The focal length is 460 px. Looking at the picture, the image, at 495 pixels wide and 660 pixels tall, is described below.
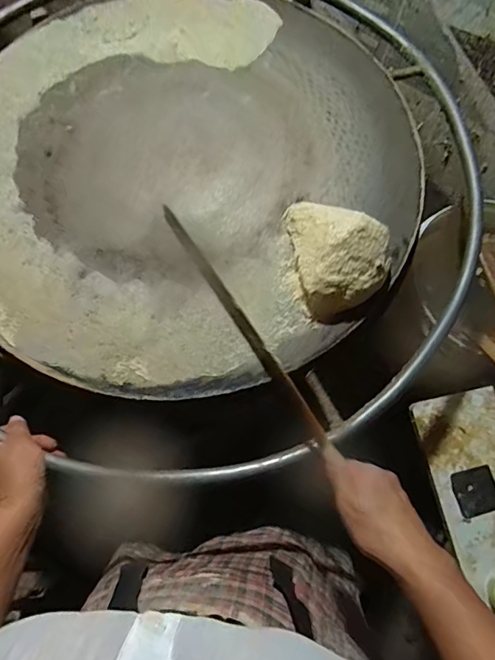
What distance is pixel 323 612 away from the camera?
1.647 feet

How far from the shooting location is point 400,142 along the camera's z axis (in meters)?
0.627

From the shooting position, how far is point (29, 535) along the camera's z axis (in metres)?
0.448

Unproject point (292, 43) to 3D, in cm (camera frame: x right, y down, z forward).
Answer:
(6.5, -42.0, 67.8)

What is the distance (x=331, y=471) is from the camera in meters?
0.455

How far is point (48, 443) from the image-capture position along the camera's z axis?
0.542 metres

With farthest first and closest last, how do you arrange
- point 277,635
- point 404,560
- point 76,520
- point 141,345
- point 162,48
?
point 76,520 > point 162,48 > point 141,345 > point 404,560 > point 277,635

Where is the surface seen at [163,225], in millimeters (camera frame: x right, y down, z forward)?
(-106, -131, 580)

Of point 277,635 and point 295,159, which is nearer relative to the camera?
point 277,635

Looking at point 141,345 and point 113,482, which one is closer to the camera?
point 141,345

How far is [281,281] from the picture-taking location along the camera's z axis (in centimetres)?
55.9

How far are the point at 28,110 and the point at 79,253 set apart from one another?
24.3 cm

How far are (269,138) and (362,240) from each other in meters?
0.216

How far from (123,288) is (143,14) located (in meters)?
0.448

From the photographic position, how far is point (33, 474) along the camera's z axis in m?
0.464

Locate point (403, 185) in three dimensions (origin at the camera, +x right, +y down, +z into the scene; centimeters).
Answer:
(20.3, -18.9, 60.3)

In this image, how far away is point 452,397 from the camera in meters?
0.701

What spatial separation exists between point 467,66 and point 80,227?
0.731m

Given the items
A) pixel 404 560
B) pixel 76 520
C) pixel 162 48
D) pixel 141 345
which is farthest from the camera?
pixel 76 520

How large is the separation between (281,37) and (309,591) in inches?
29.32

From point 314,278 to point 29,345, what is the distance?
13.26 inches

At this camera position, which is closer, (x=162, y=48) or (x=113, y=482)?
(x=162, y=48)

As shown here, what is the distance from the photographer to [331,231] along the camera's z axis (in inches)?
20.56
